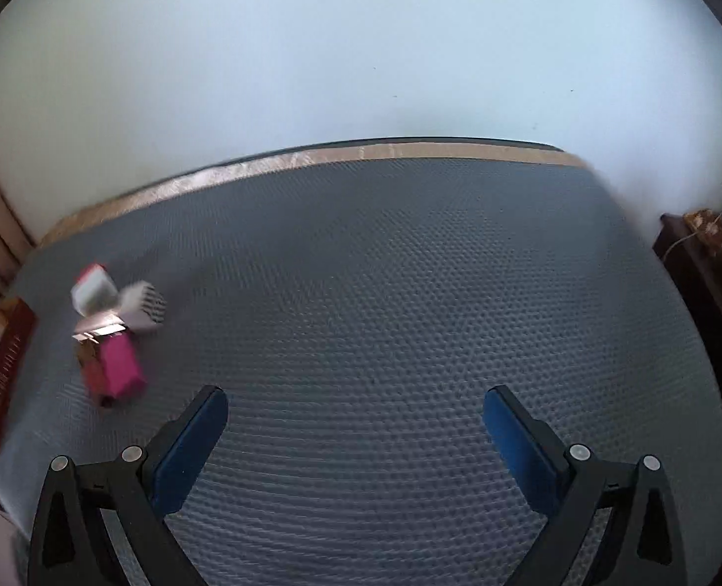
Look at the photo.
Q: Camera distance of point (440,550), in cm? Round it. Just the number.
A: 10
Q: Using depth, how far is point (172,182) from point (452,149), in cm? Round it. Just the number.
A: 40
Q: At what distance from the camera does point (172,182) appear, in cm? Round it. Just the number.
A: 38
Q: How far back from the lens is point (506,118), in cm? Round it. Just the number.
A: 40
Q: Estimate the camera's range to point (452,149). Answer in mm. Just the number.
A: 340
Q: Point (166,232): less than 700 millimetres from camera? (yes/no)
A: Yes.
